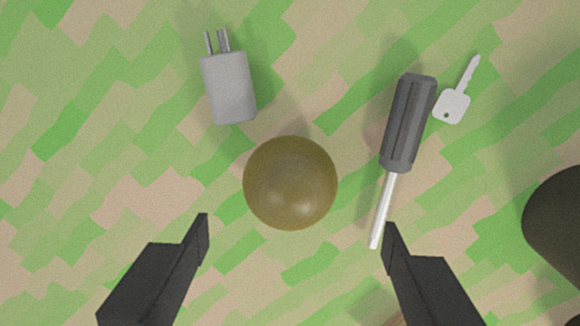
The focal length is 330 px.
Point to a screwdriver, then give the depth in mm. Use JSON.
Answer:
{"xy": [401, 139], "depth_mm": 224}

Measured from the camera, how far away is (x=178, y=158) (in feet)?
0.86

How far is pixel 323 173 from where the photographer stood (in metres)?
0.20

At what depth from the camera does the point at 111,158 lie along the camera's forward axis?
26.5 cm

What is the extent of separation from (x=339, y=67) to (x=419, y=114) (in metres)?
0.06

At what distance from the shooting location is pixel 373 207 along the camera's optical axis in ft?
0.89

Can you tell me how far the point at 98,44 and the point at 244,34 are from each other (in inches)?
4.17

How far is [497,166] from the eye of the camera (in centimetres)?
25.5

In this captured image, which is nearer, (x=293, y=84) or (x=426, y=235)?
(x=293, y=84)

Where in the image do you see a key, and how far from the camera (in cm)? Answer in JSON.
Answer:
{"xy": [455, 97], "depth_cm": 23.5}

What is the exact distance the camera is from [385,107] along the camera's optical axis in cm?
24.3

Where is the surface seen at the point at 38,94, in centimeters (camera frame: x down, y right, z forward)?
(-5.2, -19.1, 25.0)

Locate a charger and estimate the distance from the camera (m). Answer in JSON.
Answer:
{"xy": [227, 82], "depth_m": 0.214}

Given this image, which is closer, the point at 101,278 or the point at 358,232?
the point at 358,232

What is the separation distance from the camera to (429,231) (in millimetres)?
276

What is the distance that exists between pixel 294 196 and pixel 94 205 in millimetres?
189

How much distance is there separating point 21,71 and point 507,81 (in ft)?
1.16

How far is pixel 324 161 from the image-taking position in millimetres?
210

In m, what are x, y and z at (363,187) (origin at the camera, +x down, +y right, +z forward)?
(0.020, 0.060, 0.265)

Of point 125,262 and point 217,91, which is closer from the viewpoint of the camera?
point 217,91

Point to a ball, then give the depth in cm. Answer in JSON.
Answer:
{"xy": [290, 183], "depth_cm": 19.7}
